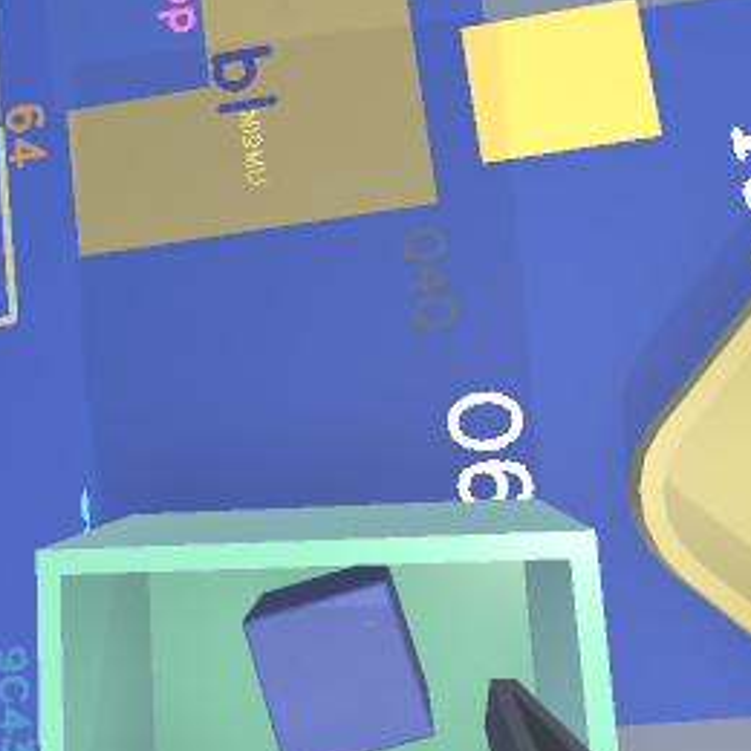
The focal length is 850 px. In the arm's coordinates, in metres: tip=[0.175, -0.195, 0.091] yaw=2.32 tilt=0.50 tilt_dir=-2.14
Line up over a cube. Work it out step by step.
Cube: at (339, 668)
Spot straight below the gripper: (284, 543)
Gap right in the picture ~ 0.020 m
Gap up in the picture ~ -0.025 m
Picture right, in the arm's axes = (cos(yaw), sin(yaw)) = (cos(2.32), sin(2.32)) = (-0.681, 0.732)
Picture up, in the arm's axes = (-sin(yaw), cos(yaw)) = (-0.732, -0.681)
Move = gap right * picture right + gap up * picture up = 0.020 * (-0.681, 0.732) + (-0.025) * (-0.732, -0.681) = (0.005, 0.032) m
Target = tip + move = (0.175, -0.195) + (0.005, 0.032) = (0.180, -0.163) m
Distance to move = sqrt(0.005**2 + 0.032**2) = 0.032 m
Already lined up (within 0.02 m)? 0.032 >= 0.02, so no
